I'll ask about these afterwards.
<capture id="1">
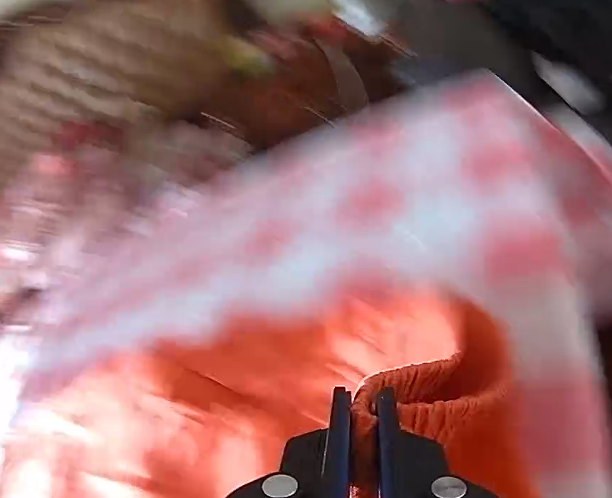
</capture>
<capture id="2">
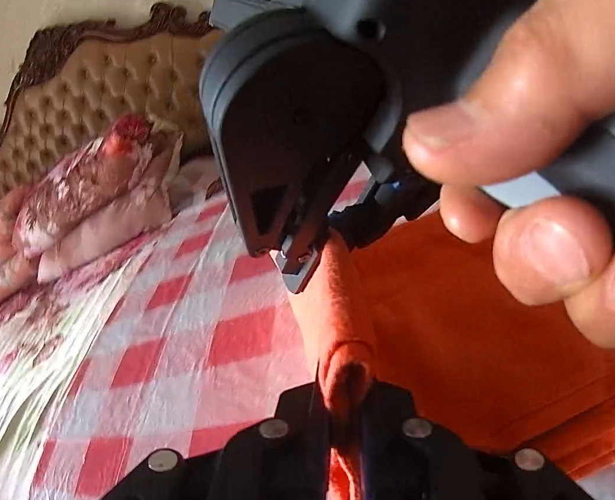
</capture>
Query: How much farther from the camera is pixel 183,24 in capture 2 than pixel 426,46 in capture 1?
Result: 24.7 inches
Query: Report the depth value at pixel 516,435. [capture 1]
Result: 7.3 inches
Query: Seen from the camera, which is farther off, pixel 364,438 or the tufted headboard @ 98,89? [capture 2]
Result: The tufted headboard @ 98,89
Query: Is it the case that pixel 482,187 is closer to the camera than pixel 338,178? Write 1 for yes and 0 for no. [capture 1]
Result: 1
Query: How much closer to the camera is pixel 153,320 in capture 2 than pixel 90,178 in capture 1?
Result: 34.6 inches
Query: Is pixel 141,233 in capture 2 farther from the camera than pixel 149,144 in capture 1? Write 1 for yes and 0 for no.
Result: 0
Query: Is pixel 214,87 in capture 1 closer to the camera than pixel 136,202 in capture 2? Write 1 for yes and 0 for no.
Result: 0
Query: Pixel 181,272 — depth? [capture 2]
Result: 18.4 inches
